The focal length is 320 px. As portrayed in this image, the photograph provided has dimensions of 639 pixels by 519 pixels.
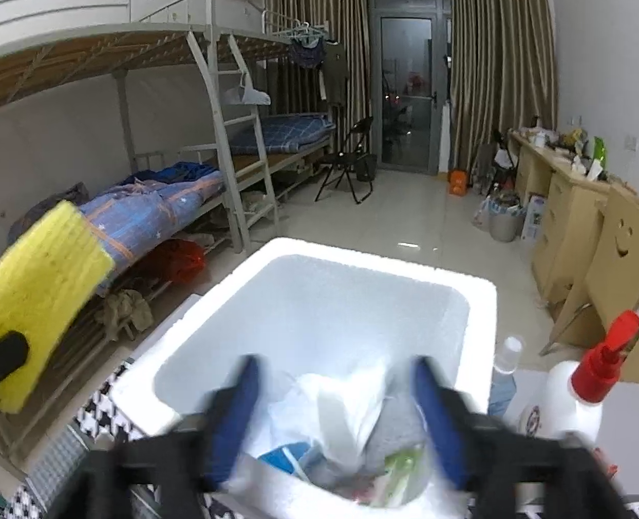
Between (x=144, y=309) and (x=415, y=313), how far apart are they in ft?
5.138

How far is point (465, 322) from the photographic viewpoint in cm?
16.6

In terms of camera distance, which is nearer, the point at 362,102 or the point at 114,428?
the point at 114,428

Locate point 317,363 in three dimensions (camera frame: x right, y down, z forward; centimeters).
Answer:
(-0.3, 9.6, 27.9)

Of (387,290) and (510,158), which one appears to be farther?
(510,158)

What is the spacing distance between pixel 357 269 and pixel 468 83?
133.29 inches

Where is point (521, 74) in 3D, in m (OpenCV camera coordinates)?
(2.010, -1.954, 2.328)

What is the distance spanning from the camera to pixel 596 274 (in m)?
0.807

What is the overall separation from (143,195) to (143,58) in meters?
1.255

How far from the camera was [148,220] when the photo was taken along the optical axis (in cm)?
113.1

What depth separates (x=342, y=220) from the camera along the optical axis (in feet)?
8.019

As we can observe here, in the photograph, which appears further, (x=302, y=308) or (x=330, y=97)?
(x=330, y=97)

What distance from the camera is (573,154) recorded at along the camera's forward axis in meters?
1.613

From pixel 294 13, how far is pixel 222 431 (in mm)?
4073

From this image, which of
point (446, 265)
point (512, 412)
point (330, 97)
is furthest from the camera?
point (330, 97)

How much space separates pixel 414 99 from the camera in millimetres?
3122

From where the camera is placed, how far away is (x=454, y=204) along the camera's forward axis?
268.7cm

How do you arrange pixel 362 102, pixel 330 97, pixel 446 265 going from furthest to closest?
pixel 362 102 → pixel 330 97 → pixel 446 265

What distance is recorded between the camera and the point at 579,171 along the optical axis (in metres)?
1.221

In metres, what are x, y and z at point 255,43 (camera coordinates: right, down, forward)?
(-0.515, -1.682, 2.000)

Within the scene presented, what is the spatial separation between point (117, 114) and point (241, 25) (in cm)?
187.1

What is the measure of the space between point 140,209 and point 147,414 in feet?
4.059

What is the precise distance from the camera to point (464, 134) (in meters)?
2.891
